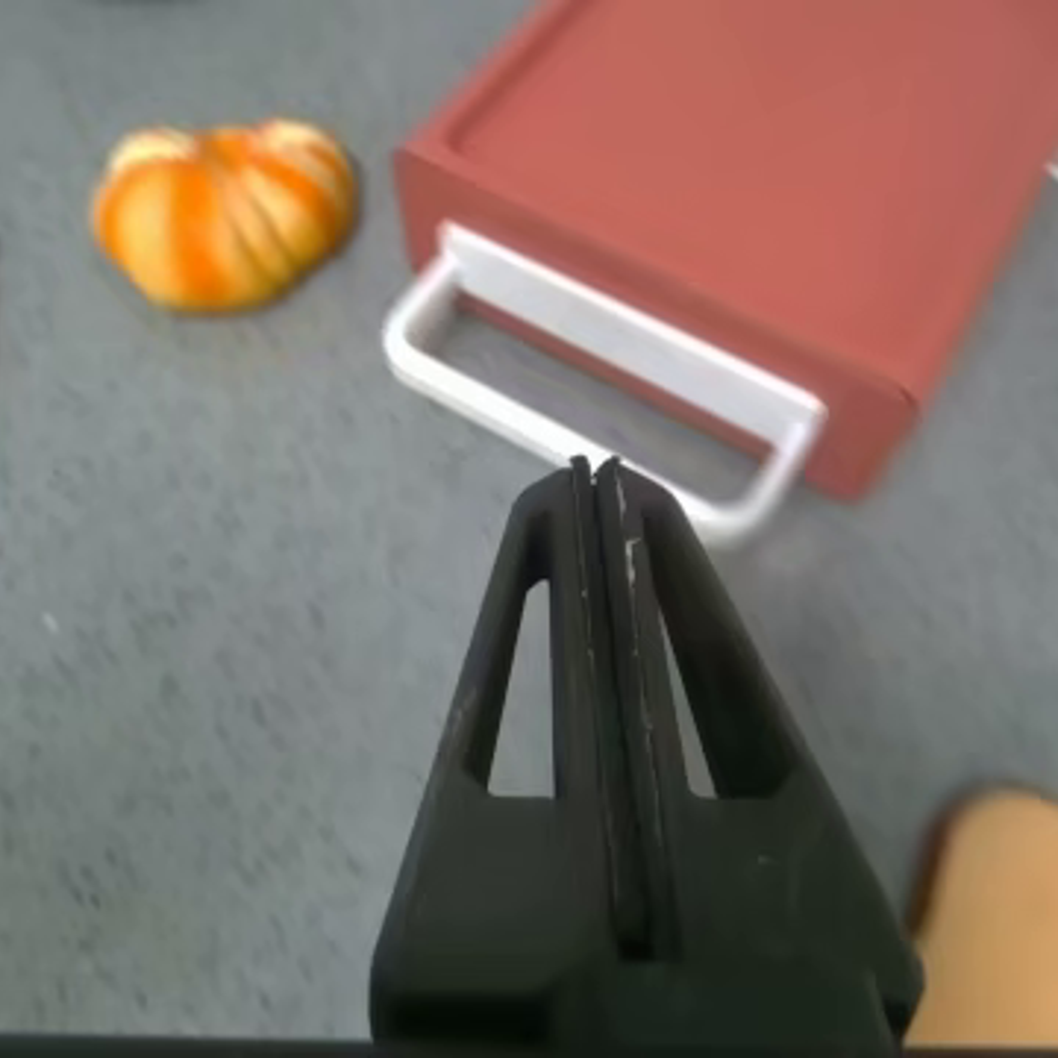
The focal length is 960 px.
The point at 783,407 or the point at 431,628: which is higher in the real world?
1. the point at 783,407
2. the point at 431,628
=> 1
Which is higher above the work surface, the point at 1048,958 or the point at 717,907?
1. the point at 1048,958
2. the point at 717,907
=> 2
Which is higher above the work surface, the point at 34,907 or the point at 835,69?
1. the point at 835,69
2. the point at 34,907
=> 1
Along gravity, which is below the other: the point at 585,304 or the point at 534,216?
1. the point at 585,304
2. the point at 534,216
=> 1
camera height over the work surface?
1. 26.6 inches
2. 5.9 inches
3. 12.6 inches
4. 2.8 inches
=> 3
